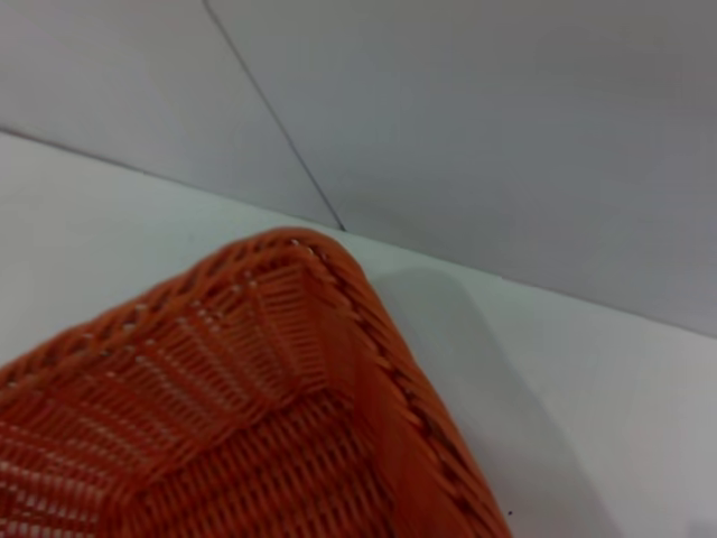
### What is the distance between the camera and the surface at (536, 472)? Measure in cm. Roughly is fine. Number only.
34

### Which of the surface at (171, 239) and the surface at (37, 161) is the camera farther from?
surface at (37, 161)

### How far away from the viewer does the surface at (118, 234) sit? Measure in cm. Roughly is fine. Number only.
48

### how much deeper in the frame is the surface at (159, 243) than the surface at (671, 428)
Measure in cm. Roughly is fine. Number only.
13

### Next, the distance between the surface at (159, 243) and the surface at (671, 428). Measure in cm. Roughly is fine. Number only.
33

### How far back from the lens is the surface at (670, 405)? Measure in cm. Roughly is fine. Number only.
34

